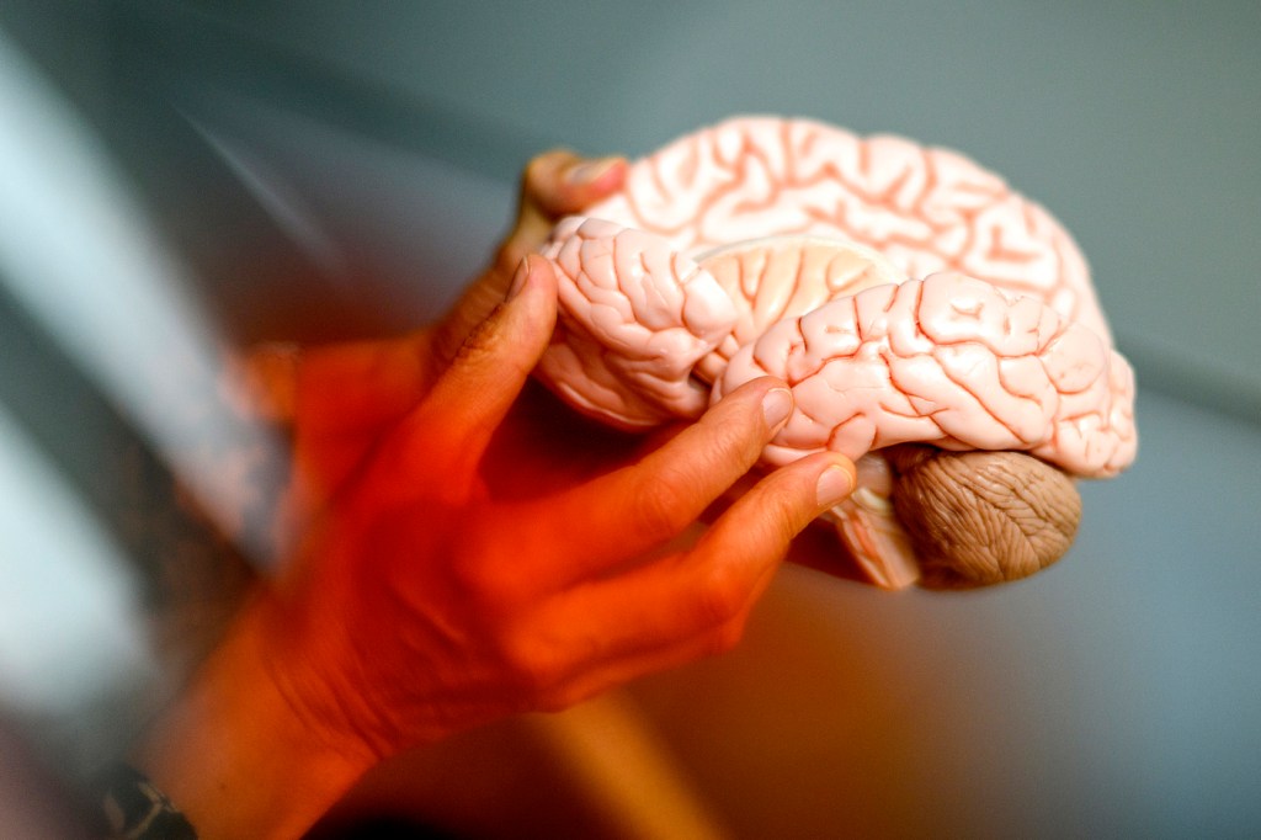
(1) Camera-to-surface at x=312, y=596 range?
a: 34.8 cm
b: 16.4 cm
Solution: a
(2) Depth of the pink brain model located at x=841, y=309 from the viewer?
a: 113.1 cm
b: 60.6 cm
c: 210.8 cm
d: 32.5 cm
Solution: d
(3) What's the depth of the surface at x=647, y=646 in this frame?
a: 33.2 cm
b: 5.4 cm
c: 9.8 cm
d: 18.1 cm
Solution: a
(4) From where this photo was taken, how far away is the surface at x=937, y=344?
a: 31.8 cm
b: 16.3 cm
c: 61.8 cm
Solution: a
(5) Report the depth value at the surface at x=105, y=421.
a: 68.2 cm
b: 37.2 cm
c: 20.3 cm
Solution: b
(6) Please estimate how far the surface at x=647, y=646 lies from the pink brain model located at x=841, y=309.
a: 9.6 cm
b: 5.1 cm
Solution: a
